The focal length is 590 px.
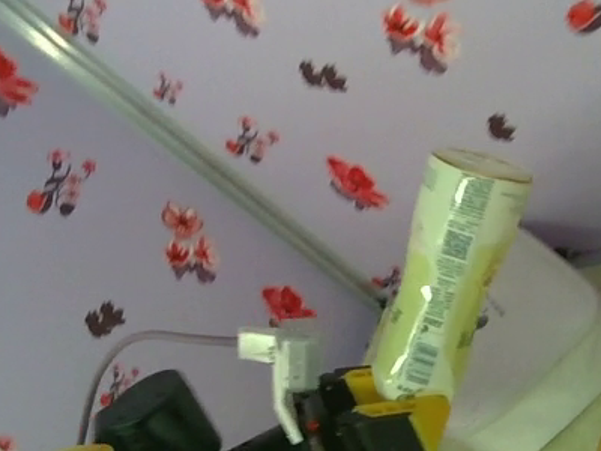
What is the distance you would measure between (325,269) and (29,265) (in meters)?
0.488

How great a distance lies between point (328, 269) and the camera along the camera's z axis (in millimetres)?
1081

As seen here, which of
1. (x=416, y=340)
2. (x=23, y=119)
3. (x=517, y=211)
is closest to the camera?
(x=517, y=211)

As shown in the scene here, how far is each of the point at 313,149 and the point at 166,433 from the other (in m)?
0.574

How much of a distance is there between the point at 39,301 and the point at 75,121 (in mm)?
277

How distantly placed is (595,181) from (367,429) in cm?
47.6

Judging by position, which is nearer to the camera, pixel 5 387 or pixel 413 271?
pixel 413 271

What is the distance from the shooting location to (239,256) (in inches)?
39.77

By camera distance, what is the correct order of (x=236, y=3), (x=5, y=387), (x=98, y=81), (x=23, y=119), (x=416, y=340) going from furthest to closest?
(x=98, y=81), (x=23, y=119), (x=5, y=387), (x=236, y=3), (x=416, y=340)

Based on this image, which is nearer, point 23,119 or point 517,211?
point 517,211

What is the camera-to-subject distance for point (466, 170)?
0.336 metres

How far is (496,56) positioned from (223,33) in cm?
35.4

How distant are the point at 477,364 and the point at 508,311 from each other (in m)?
0.072

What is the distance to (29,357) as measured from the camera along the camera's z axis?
812mm

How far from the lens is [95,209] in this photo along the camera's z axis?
2.961 ft

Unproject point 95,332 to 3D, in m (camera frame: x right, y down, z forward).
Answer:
(-0.294, 0.155, 0.862)

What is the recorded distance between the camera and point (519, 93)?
2.083 feet

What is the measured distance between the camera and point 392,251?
38.97 inches

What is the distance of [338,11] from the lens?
2.173ft

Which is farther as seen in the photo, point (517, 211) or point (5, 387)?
point (5, 387)

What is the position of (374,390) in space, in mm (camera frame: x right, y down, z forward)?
(54, 118, 415)

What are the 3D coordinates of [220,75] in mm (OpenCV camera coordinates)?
(-112, -210, 839)

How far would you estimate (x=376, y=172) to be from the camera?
0.851 meters
